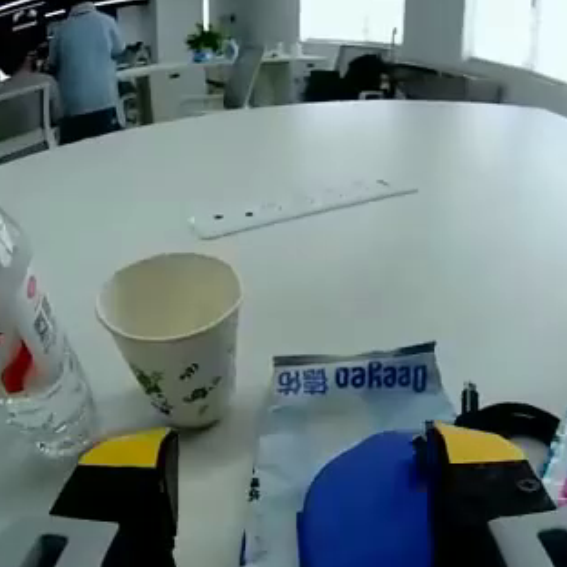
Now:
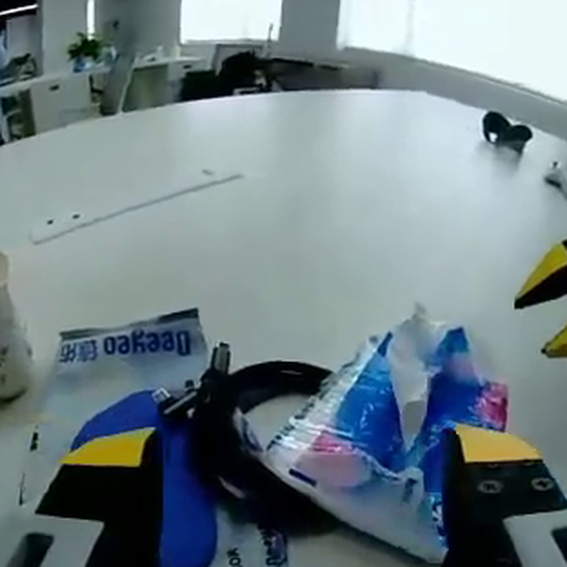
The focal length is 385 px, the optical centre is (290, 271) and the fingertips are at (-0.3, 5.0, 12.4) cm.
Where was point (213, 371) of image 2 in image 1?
[468, 416]
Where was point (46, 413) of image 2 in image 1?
[264, 453]
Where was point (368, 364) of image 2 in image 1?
out of view
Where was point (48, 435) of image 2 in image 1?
[272, 481]
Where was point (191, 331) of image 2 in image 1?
[428, 366]
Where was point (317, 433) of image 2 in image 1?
[565, 481]
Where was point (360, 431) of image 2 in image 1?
out of view
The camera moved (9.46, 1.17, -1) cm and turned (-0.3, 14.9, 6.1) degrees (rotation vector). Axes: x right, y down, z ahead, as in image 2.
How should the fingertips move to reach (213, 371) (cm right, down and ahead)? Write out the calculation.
In image 1: (468, 416)
Lens distortion: too large to triangulate
Depth ≈ 20.6 cm
Right of the camera ≈ -4.3 cm
Down from the camera ≈ 5.6 cm
From the fingertips = (right, down, depth) - fingertips = (-4.3, 5.6, 20.6) - (-0.3, 5.0, 12.4) = (-4.0, 0.6, 8.2) cm
Between the fingers? no
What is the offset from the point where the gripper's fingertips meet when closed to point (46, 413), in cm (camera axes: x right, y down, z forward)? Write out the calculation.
In image 1: (264, 453)
Lens distortion: too large to triangulate
Depth ≈ 18.6 cm
Right of the camera ≈ -14.7 cm
Down from the camera ≈ 8.5 cm
From the fingertips = (right, down, depth) - fingertips = (-14.7, 8.5, 18.6) - (-0.3, 5.0, 12.4) = (-14.4, 3.5, 6.2) cm
Between the fingers? no
